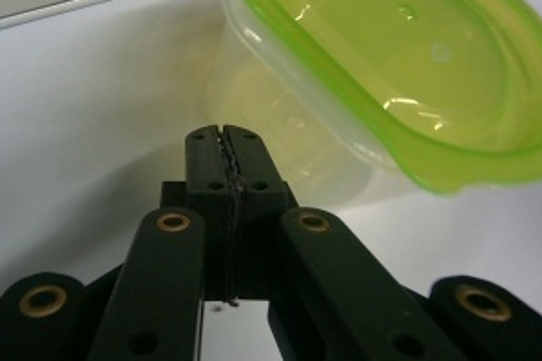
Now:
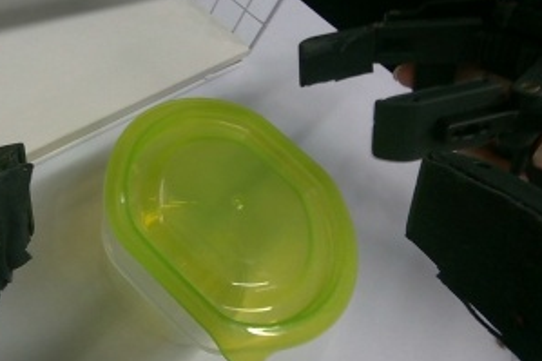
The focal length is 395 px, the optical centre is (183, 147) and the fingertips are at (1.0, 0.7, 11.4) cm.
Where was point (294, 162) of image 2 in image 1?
out of view
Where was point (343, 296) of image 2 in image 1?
out of view
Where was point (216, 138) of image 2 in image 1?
out of view
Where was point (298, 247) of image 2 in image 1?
[488, 76]
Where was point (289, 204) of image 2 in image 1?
[473, 29]
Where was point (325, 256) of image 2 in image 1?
[529, 97]
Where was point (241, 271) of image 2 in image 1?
[415, 87]
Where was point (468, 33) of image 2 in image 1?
out of view
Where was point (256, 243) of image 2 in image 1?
[432, 61]
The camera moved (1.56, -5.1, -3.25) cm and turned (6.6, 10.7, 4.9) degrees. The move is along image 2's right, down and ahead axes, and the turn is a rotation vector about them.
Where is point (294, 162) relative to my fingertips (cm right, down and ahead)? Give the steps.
In image 1: out of view, so can't triangulate
Estimated depth ≈ 18.0 cm
Right of the camera = (x - centre x) * depth / focal length = (294 - 183) * 18.0 / 395 = 5.1 cm
Down from the camera = (y - centre y) * depth / focal length = (162 - 147) * 18.0 / 395 = 0.7 cm
From the fingertips = (right, down, depth) - fingertips = (5.1, 0.7, 18.0) - (1.0, 0.7, 11.4) = (4.1, 0.0, 6.6) cm
Between the fingers? no
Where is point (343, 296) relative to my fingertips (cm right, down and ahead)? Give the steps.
In image 1: out of view, so can't triangulate
Estimated depth ≈ 14.2 cm
Right of the camera = (x - centre x) * depth / focal length = (343 - 183) * 14.2 / 395 = 5.8 cm
Down from the camera = (y - centre y) * depth / focal length = (296 - 147) * 14.2 / 395 = 5.4 cm
From the fingertips = (right, down, depth) - fingertips = (5.8, 5.4, 14.2) - (1.0, 0.7, 11.4) = (4.8, 4.7, 2.8) cm
Between the fingers? no
